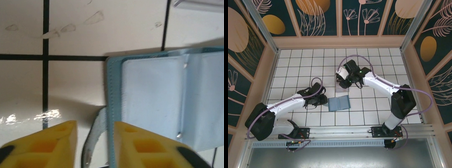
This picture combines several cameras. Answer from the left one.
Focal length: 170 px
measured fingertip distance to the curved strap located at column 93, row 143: 0.052 m
